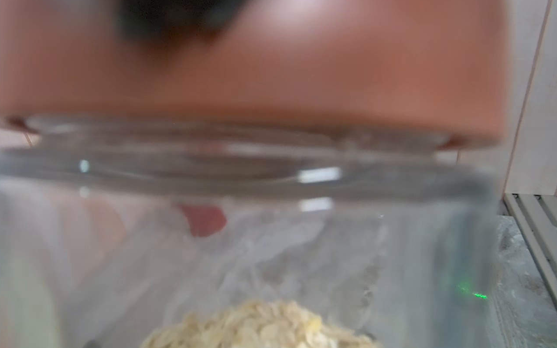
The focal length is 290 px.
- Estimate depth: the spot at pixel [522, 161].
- 23.8 in
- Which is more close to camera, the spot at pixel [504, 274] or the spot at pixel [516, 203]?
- the spot at pixel [504, 274]
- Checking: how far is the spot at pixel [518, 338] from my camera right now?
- 14.9 in
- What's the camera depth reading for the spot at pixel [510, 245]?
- 20.0 in
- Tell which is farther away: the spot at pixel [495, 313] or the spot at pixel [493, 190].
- the spot at pixel [493, 190]
